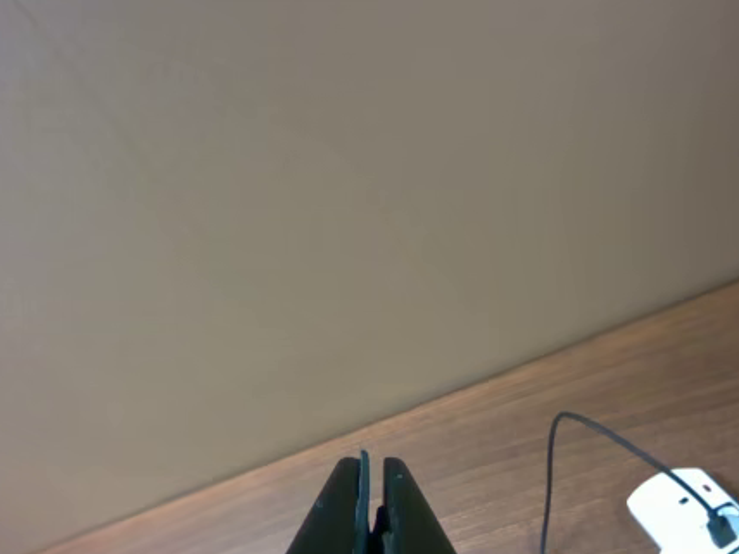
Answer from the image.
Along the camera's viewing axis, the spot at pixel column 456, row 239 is 51.5 cm out.
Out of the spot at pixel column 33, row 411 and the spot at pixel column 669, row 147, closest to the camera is the spot at pixel column 669, row 147.
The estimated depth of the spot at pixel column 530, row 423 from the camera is 57.1 cm.
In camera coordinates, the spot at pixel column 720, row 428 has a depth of 47.7 cm.
